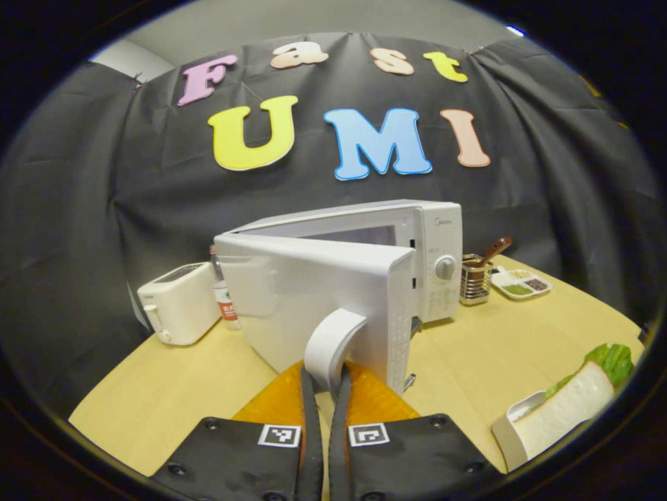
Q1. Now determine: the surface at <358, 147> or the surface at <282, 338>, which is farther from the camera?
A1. the surface at <358, 147>

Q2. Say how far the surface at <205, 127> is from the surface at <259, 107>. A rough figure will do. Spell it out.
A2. nine inches

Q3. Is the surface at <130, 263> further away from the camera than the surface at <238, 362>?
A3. yes

